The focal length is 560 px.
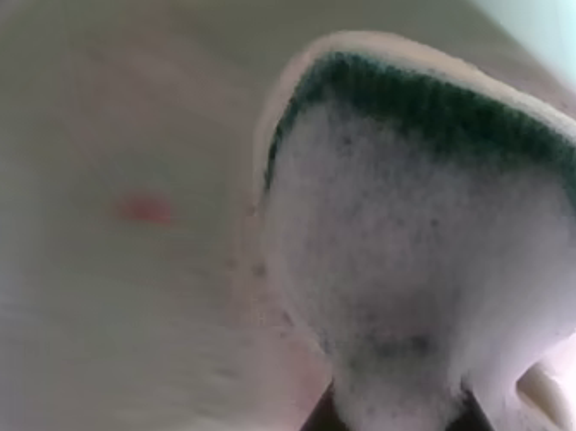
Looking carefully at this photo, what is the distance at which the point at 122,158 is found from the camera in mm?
101

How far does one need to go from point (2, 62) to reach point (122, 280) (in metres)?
0.039

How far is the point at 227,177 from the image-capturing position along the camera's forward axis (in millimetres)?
102

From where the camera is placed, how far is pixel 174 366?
104mm

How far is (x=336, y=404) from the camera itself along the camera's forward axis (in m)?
0.077

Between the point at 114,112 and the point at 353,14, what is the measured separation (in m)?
0.044

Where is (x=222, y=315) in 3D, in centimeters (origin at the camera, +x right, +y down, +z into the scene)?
(-1.1, 1.8, 10.4)

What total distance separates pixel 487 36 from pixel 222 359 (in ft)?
0.257

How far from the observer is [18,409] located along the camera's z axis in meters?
0.100

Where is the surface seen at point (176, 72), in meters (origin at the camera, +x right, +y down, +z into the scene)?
(-0.018, -0.024, 0.099)

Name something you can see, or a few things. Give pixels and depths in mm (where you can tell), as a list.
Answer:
- sudsy sponge [425, 213]
- mint plate [47, 282]: 101 mm

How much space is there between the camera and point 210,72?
10.0 centimetres

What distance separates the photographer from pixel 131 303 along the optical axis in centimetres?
10.3

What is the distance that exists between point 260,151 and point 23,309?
0.151 feet

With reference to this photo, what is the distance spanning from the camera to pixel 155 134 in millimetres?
101
